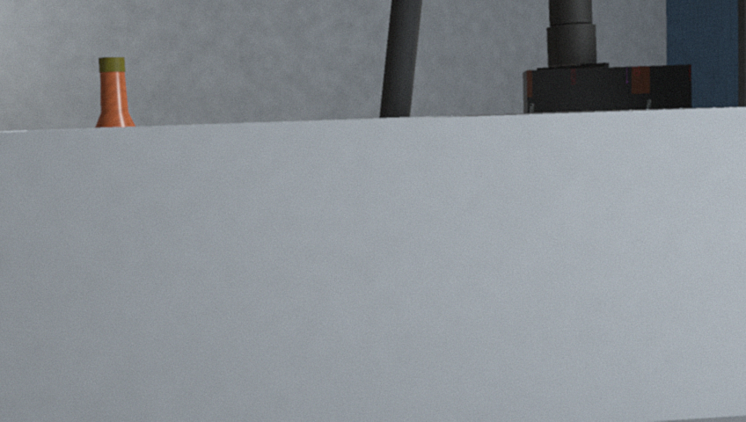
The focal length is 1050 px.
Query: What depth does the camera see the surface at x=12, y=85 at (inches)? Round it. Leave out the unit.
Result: 134
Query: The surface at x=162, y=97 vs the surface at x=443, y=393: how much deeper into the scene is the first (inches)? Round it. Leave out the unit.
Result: 116
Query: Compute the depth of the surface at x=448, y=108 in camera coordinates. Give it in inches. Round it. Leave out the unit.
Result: 170
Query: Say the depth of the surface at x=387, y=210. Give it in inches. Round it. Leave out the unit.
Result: 28
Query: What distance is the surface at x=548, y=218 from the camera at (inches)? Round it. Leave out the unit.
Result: 28
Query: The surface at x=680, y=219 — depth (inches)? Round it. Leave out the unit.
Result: 29
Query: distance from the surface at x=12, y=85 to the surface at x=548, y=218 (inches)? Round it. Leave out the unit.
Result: 118
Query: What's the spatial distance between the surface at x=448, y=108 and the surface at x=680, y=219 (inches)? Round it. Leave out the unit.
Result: 142
